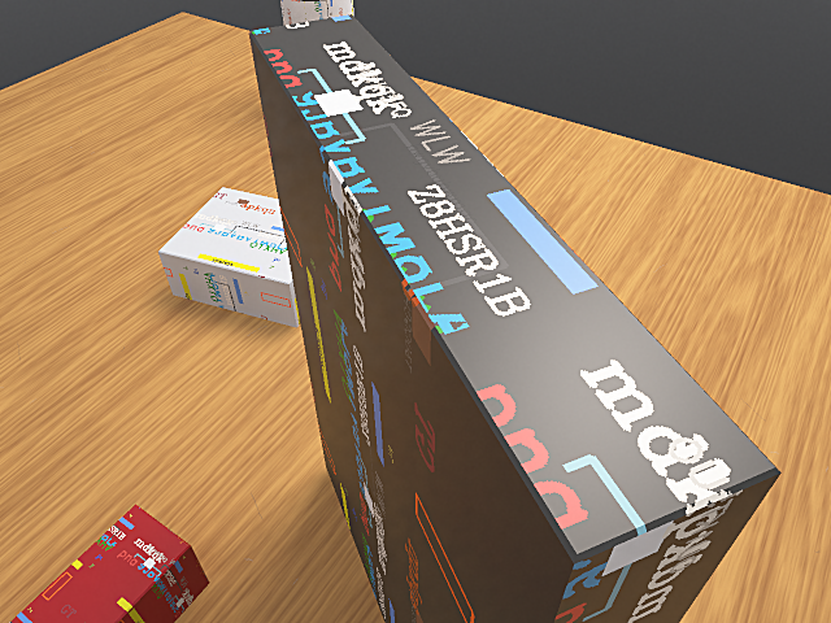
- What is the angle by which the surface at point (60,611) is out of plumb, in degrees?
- 90 deg
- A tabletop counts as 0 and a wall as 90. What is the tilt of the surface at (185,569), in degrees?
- 90 deg
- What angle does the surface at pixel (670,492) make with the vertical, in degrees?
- 90 deg
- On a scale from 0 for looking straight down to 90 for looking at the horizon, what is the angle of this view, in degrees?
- 46 deg
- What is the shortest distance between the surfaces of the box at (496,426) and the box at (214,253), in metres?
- 0.118 m
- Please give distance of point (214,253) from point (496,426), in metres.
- 0.403 m
